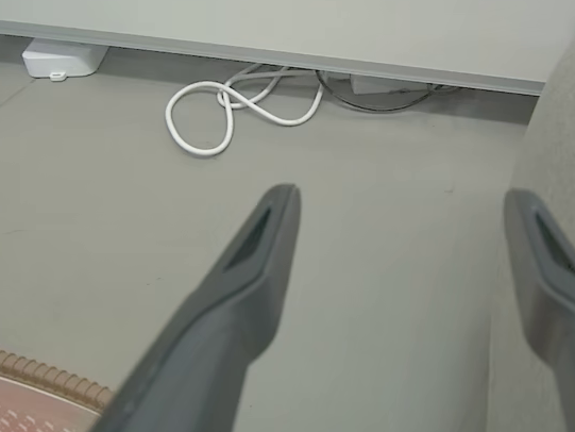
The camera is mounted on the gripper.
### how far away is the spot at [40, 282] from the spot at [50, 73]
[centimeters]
approximately 37.5 centimeters

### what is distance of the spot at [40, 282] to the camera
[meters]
approximately 0.553 meters

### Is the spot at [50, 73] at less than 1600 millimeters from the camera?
yes

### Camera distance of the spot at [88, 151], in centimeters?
approximately 68.3 centimeters

